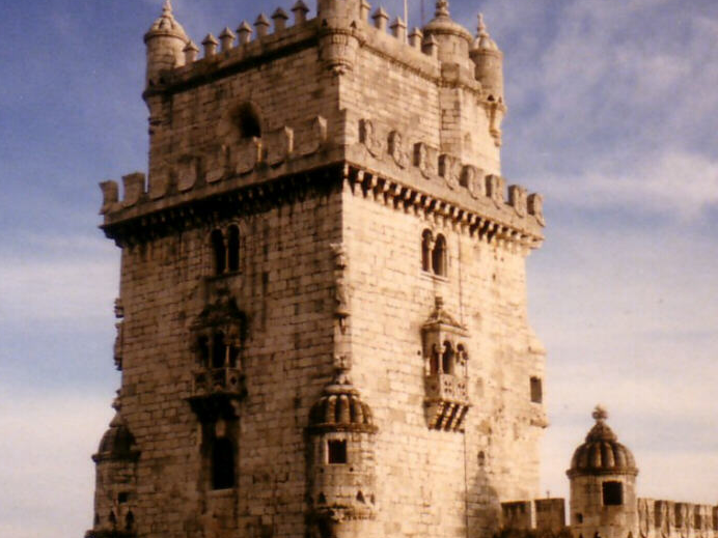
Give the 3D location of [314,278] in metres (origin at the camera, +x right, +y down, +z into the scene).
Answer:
(-1.07, 0.24, 33.39)

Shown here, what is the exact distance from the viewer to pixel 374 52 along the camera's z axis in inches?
1424

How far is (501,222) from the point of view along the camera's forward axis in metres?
37.9

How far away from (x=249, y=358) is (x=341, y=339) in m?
3.09

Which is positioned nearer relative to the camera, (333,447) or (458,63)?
(333,447)

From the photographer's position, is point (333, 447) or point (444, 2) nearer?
point (333, 447)

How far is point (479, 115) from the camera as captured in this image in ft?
130

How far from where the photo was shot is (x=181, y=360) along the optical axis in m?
36.0

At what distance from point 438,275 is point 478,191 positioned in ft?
9.88

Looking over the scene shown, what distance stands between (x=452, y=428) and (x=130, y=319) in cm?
958

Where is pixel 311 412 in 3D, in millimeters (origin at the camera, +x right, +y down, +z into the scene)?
(-1119, 3430, 31974)

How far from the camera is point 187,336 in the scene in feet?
118

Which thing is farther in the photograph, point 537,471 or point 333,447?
point 537,471

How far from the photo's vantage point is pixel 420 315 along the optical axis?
34.9 m

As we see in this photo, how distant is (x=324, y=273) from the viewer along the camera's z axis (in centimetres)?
3318

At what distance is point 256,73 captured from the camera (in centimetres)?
3684

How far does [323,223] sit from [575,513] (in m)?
9.87

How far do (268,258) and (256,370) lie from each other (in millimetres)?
2903

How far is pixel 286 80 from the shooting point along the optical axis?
3601 centimetres

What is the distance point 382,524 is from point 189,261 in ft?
30.2

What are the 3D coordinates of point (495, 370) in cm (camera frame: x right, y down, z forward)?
(381, 284, 3695)
